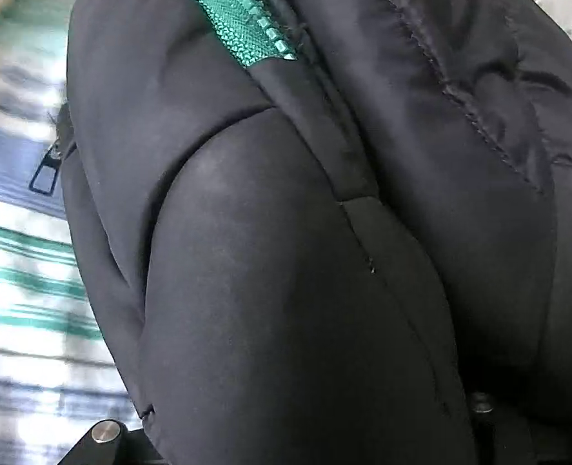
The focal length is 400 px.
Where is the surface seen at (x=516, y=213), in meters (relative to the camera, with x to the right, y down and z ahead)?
(0.046, -0.004, 0.070)

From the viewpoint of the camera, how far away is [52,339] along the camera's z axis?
0.175 metres

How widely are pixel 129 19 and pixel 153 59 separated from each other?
0.019 meters

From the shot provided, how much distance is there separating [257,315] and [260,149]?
2.8 cm

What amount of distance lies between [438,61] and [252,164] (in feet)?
0.147

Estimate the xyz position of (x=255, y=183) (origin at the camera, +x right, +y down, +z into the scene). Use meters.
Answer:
(-0.005, -0.008, 0.064)

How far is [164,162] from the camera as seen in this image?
0.233 feet

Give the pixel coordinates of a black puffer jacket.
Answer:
(340, 198)

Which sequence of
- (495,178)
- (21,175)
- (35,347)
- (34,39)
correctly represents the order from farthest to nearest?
(34,39) → (21,175) → (35,347) → (495,178)

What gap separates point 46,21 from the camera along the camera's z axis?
0.274 m

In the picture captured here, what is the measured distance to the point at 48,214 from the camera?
0.207 m

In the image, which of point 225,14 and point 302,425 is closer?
point 302,425

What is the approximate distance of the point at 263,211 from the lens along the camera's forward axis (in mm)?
62

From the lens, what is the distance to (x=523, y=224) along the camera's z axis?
70 mm

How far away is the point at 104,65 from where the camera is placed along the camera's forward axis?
87mm

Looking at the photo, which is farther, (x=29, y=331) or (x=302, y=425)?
(x=29, y=331)

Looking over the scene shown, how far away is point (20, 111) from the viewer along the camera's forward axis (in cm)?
22.3

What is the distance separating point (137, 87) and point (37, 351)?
157 millimetres

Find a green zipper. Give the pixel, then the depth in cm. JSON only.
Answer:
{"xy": [231, 11], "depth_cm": 8.1}
